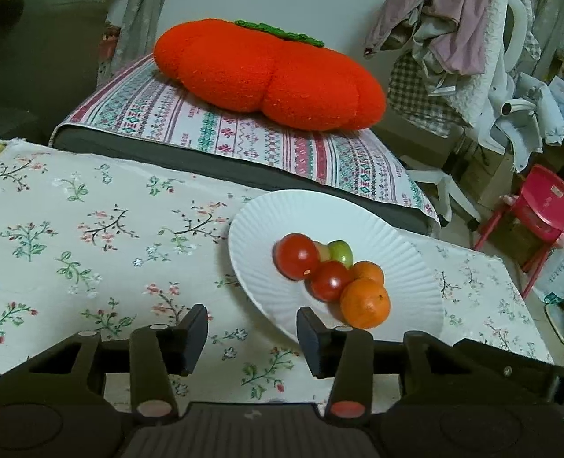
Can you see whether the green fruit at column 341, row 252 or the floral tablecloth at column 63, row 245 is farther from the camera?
The green fruit.
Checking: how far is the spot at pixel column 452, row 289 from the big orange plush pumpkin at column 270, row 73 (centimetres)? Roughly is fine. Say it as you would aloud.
Thirty-six centimetres.
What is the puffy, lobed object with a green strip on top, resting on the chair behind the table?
A plush cushion
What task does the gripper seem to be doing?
It seems to be picking up or placing small round produce at a dish on the table.
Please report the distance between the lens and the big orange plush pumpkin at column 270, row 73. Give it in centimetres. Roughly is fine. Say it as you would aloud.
Thirty-six centimetres.
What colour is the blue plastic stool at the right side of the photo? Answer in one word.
Red
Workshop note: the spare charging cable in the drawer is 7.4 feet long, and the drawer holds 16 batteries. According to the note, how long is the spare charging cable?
7.4 feet
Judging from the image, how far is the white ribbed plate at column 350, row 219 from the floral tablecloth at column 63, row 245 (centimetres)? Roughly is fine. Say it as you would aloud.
Twenty-nine centimetres.
